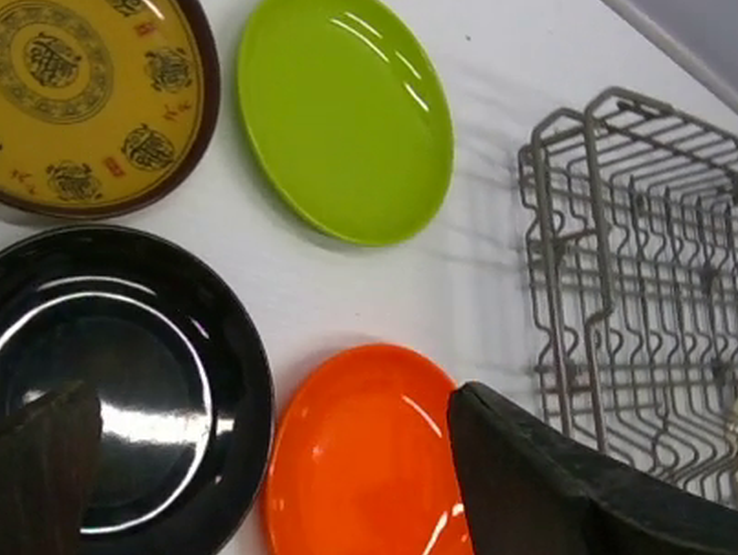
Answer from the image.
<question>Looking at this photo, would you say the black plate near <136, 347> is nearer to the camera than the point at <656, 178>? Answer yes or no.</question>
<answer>Yes</answer>
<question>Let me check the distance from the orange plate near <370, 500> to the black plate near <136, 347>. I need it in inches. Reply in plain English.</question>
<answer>As the crow flies, the orange plate near <370, 500> to the black plate near <136, 347> is 5.9 inches.</answer>
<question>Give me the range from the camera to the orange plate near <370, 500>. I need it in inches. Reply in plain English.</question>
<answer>The range from the camera to the orange plate near <370, 500> is 14.4 inches.</answer>
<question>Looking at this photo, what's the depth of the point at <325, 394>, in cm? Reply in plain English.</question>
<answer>Relative to the camera, the point at <325, 394> sits at a depth of 35.3 centimetres.</answer>
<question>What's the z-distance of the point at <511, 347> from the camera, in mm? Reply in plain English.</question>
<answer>From the viewpoint of this photo, the point at <511, 347> is 472 millimetres away.</answer>
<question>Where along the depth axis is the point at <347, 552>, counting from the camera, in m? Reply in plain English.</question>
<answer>The point at <347, 552> has a depth from the camera of 0.350 metres.</answer>
